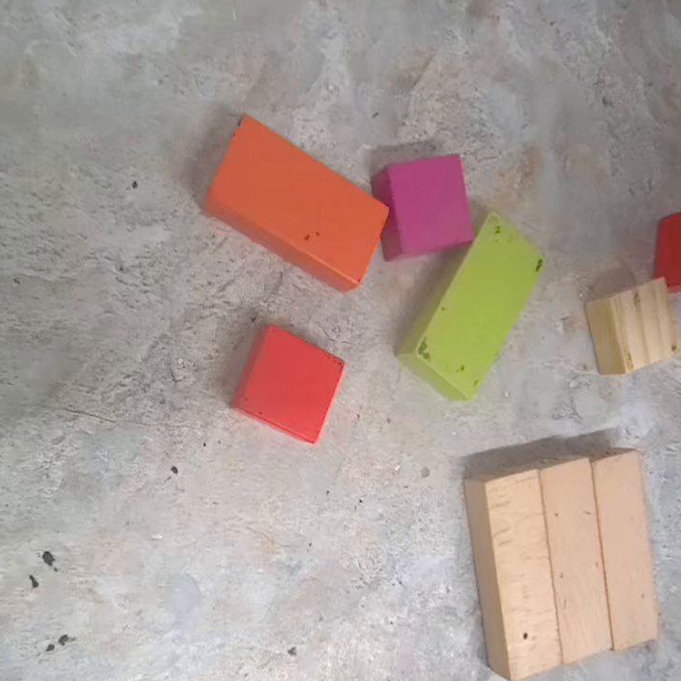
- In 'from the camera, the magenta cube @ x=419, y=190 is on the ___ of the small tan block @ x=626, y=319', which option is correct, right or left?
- left
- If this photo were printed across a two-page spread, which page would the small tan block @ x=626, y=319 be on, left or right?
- right
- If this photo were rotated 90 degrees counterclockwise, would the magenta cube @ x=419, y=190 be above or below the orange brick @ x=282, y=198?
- above
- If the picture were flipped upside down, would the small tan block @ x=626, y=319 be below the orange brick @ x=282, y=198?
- no
